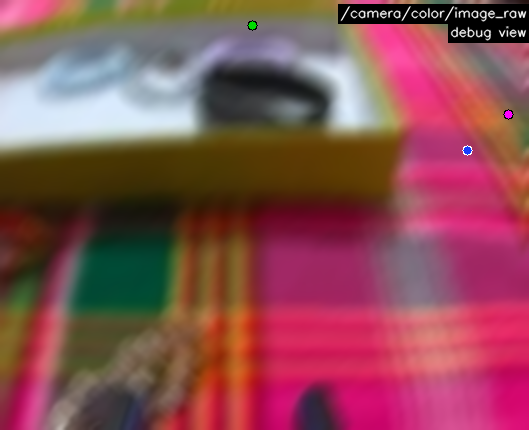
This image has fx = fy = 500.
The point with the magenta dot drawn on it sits 260 millimetres from the camera.
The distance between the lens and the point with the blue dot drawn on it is 232 millimetres.
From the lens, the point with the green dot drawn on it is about 298 millimetres away.
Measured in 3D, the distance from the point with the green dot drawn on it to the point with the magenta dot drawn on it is 161 millimetres.
